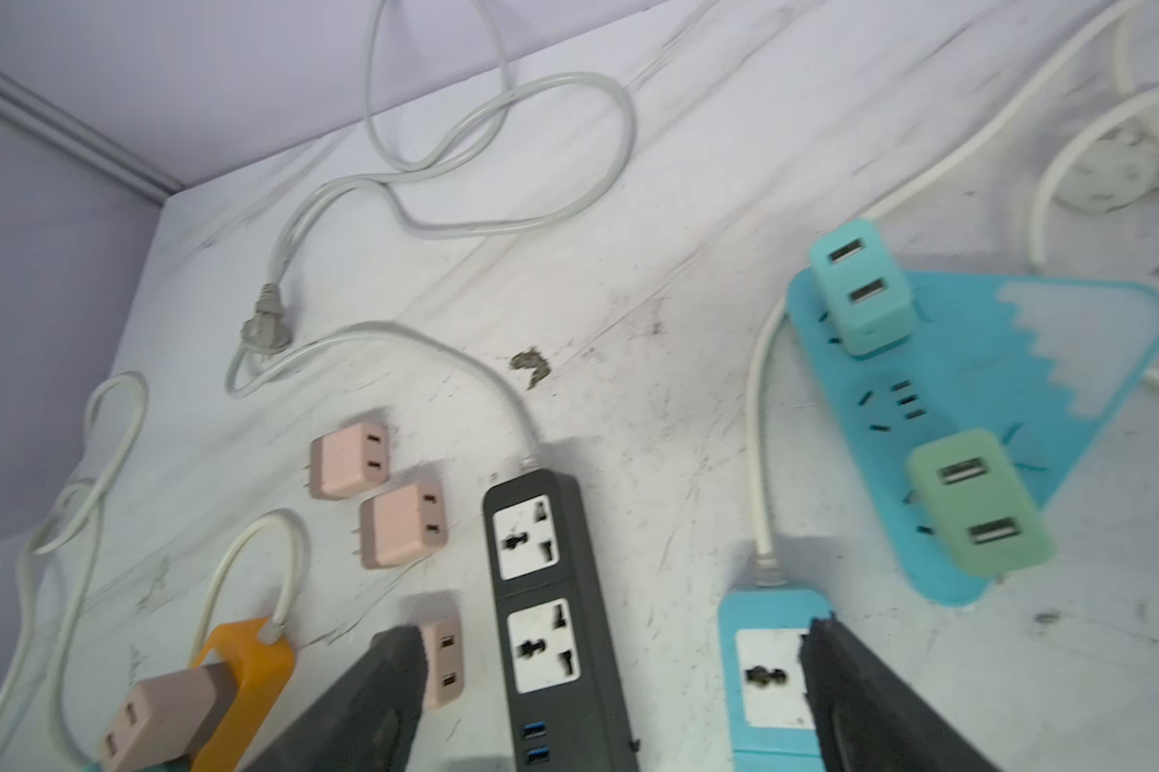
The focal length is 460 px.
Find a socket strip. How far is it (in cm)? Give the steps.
Pixel: (573, 742)
Edges: (501, 649), (609, 635)
Apparent size = sqrt((609 - 501)**2 + (649 - 635)**2) = 109 px
True size ~ 5.5 cm
Depth = focal length * true size / apparent size = 460 * 5.5 / 109 = 23.2 cm
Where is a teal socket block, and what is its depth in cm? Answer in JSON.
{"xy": [857, 273], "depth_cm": 17.9}
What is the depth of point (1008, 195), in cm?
24.2
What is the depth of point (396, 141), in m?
0.440
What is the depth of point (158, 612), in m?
0.375
